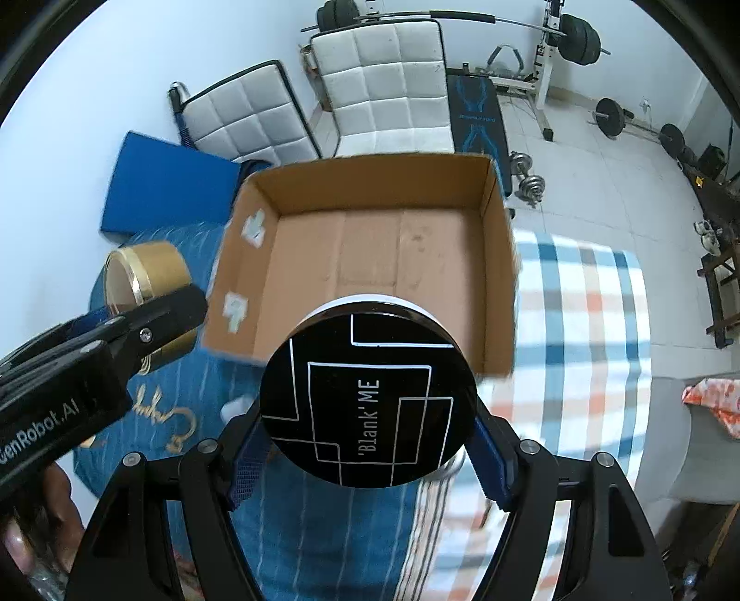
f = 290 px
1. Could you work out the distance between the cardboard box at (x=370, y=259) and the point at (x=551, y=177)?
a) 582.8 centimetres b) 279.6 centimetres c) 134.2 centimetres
c
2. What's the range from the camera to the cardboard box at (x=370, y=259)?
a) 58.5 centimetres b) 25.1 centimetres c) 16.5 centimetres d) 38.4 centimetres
d
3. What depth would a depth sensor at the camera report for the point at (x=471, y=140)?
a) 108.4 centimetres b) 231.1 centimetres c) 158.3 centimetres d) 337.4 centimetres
a
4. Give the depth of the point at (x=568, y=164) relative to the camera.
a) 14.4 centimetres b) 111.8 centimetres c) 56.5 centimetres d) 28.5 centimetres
b
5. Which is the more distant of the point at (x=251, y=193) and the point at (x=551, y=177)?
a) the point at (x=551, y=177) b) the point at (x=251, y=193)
a
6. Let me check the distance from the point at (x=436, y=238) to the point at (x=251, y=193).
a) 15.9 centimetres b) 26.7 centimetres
b
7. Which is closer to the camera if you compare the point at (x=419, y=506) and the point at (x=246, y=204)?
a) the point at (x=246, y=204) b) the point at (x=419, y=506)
b
